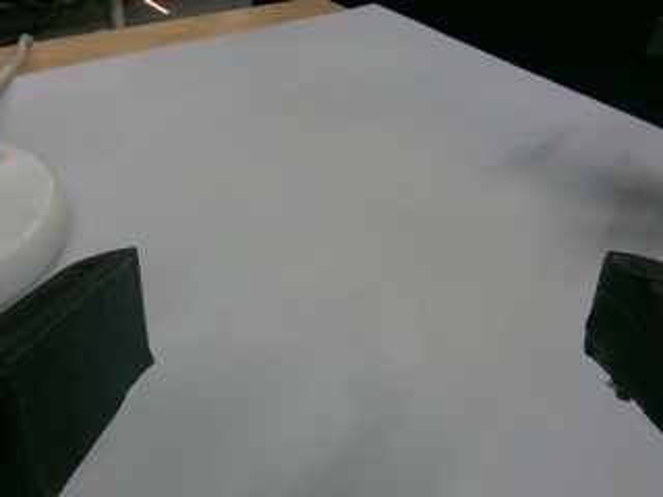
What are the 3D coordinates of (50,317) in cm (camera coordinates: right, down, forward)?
(-4.0, 1.0, 6.3)

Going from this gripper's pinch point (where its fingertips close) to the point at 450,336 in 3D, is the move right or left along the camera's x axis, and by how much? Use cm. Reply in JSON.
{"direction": "right", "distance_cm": 5.6}

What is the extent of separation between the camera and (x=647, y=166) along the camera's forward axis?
0.431m

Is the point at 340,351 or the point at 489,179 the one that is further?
the point at 489,179

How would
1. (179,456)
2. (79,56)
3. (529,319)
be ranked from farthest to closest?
(79,56) → (529,319) → (179,456)

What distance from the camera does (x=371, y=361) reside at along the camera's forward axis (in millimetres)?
222

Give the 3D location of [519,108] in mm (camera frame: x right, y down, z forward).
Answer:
(197, -147, 475)

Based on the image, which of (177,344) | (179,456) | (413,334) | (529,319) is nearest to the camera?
(179,456)

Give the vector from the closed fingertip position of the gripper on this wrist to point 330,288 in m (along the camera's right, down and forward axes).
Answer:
(-0.008, 0.015, 0.136)

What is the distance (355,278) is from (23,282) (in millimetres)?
165

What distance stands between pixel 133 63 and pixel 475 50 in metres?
0.417

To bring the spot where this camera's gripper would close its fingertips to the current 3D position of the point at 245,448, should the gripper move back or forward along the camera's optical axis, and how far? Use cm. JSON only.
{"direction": "forward", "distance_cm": 6.7}

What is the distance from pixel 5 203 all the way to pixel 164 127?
0.143 metres

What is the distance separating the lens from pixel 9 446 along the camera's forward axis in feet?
0.186

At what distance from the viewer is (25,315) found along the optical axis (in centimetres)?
6.4

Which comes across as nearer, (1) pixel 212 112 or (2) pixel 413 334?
(2) pixel 413 334

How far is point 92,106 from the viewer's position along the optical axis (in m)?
0.330

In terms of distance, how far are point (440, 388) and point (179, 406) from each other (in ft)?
0.396

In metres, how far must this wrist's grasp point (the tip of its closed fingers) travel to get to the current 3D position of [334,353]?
0.116

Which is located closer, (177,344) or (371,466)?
(371,466)

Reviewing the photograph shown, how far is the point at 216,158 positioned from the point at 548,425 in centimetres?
25.6

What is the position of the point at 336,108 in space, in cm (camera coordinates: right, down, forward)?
(0.4, -12.4, 40.0)

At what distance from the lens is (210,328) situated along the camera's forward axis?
0.217 m

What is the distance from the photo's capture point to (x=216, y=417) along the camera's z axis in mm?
187

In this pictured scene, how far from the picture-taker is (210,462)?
17.5 cm

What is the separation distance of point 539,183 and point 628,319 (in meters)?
0.327

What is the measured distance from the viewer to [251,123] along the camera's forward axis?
1.165 feet
